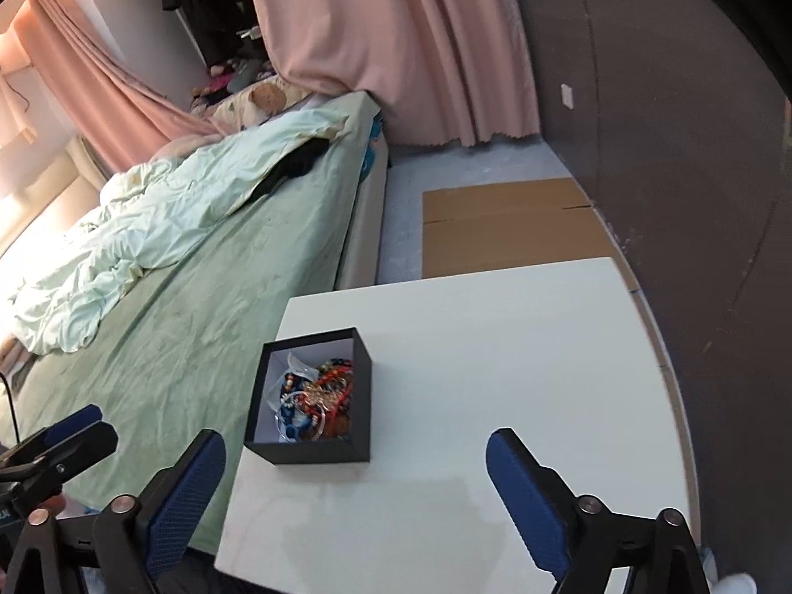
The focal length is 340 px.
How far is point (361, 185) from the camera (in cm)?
100.4
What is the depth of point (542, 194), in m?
1.11
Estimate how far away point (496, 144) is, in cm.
145.4
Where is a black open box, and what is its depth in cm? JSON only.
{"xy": [314, 451], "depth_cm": 29.0}
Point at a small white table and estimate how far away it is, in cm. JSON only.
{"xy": [488, 401], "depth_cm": 29.8}
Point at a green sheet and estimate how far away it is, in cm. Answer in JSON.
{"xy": [184, 318], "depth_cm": 56.5}
